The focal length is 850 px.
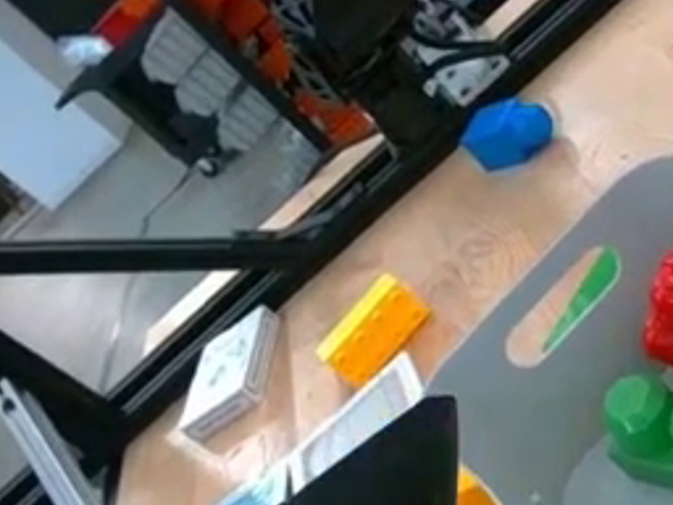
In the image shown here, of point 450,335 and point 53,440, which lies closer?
point 450,335

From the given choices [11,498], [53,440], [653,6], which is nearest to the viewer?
[653,6]

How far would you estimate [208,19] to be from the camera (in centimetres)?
273.2

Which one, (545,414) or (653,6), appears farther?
(653,6)

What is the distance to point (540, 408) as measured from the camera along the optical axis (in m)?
0.327

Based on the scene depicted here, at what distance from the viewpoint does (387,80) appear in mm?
635

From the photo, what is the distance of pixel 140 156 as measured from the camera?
5.164 metres

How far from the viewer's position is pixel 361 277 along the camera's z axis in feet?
2.047

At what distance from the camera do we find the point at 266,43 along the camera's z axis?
289.5cm

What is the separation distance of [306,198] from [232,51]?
208.5 cm

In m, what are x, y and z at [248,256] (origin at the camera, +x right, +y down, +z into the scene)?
(-0.063, 0.004, 0.677)

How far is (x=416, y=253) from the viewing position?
1.913 ft

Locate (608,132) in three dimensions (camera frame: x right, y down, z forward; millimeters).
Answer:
(167, -74, 502)

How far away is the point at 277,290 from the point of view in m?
0.691

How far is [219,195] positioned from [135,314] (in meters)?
0.649

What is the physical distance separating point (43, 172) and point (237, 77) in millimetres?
2599

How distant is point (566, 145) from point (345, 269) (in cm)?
20.2

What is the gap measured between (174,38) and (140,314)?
126.0cm

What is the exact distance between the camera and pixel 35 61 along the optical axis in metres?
4.926

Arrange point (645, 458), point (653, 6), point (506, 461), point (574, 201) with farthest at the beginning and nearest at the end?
point (653, 6)
point (574, 201)
point (506, 461)
point (645, 458)

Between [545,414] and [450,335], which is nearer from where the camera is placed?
[545,414]

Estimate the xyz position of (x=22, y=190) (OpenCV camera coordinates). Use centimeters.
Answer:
(-170.6, -33.7, 516.6)

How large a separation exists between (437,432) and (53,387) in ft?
2.194
